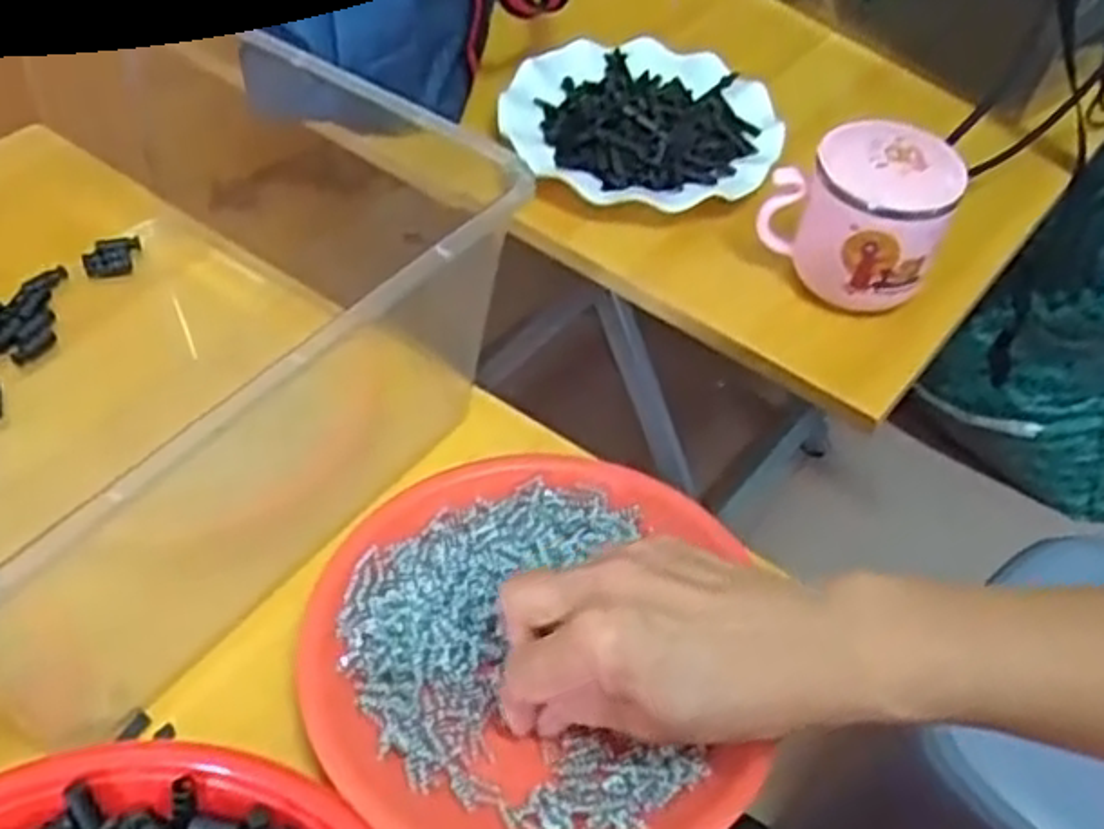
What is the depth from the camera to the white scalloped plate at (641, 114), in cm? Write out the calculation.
Opposite edges: (497, 107), (785, 138)
Real size parallel to the image plane ~ 19.2 cm
Size in pixels = sqrt((785 - 497)**2 + (138 - 107)**2) = 290 px
Focal length ~ 1050 px
Depth = focal length * real size / size in pixels = 1050 * 19.2 / 290 = 69.5 cm
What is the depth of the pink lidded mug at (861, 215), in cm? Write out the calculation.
Opposite edges: (908, 123), (825, 303)
Real size parallel to the image plane ~ 11.3 cm
Size in pixels = sqrt((908 - 825)**2 + (303 - 123)**2) = 198 px
Depth = focal length * real size / size in pixels = 1050 * 11.3 / 198 = 59.9 cm
